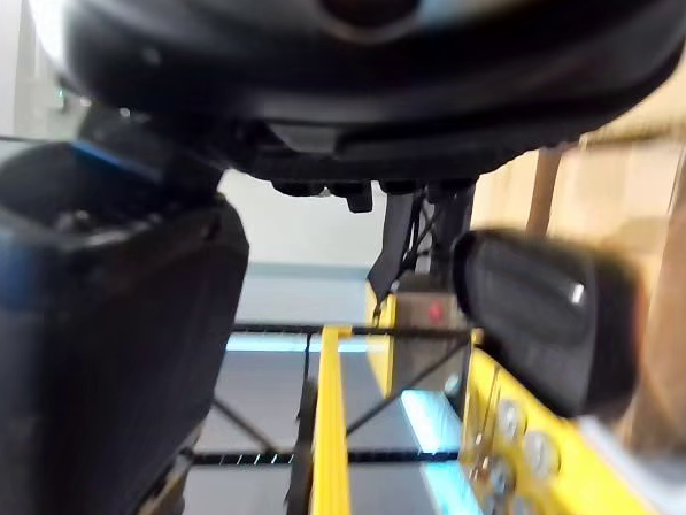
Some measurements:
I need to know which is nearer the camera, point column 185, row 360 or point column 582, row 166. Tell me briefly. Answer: Looks like point column 185, row 360.
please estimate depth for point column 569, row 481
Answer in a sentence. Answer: It's about 71.4 cm away.
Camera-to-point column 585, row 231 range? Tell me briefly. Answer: Maybe 29.9 cm.
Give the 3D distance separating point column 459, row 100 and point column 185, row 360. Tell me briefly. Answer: Looks like 6.6 cm.
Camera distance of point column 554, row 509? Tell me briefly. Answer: 73.8 cm or so.
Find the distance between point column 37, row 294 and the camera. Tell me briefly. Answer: Close to 4.2 cm.
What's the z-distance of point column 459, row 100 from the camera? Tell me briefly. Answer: Estimated at 5.1 cm.
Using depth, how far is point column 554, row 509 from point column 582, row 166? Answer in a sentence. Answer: They're about 79.5 cm apart.
